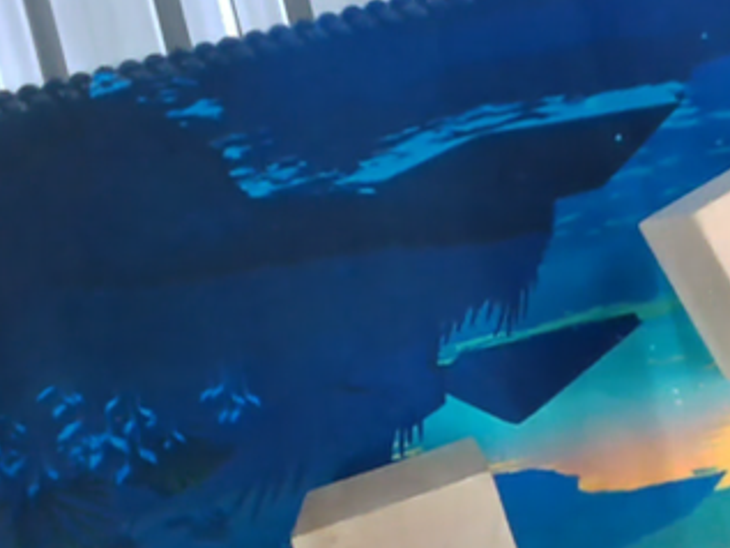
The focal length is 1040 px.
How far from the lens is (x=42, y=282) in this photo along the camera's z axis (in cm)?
34.5

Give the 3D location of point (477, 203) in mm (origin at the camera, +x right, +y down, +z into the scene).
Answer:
(37, -23, 343)

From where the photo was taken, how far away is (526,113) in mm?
342

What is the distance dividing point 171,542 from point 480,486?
0.387 ft

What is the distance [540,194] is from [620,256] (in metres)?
0.034

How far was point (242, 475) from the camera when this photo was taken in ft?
1.132

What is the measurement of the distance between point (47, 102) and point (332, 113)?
9.1 centimetres

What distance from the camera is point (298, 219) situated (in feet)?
1.128

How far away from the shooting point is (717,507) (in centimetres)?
34.2

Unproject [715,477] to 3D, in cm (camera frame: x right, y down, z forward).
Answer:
(11.8, 6.9, 34.2)

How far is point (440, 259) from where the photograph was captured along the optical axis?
0.343 metres

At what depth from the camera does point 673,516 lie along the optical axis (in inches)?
13.49

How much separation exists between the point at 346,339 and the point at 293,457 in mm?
43

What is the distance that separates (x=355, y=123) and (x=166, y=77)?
0.062 m

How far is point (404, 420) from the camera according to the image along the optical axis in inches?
13.55

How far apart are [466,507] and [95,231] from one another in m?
0.152

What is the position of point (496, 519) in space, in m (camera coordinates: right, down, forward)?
(0.036, 0.068, 0.284)

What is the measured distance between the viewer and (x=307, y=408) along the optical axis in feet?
1.130
